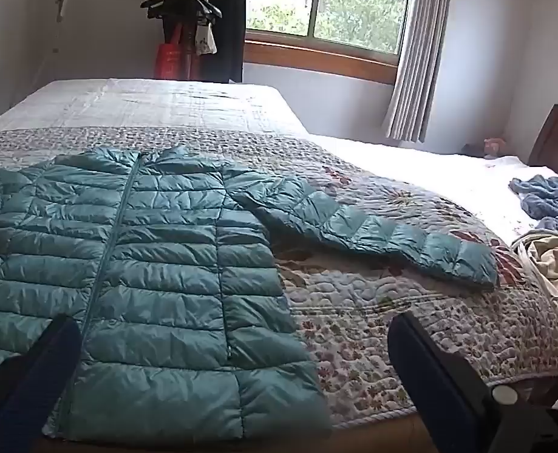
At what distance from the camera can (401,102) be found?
237.8 centimetres

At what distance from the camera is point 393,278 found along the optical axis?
52.2 centimetres

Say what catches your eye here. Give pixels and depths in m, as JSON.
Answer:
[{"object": "teal quilted puffer jacket", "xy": [135, 277], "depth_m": 0.417}, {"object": "floral quilt", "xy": [358, 335], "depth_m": 0.441}]

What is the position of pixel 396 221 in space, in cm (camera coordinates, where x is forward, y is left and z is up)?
(67.8, -22.3, 0.9)

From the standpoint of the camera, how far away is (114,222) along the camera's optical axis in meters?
0.520

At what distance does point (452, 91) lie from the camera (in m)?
2.503

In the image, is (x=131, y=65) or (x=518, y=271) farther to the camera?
(x=131, y=65)

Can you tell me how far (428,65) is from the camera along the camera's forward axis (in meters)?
2.238

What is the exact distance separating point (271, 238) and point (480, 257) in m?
0.338

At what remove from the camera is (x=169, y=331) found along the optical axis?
0.362m

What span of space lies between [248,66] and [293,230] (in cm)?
196.4

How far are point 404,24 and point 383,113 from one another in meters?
0.684

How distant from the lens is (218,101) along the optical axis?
4.041 ft

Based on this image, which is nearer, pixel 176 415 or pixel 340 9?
pixel 176 415

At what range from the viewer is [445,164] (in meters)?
2.045

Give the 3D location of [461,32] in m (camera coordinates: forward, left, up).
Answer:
(2.250, -1.403, 1.401)

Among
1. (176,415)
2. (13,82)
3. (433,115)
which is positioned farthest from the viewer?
(433,115)

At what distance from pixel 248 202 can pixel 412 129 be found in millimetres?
2233
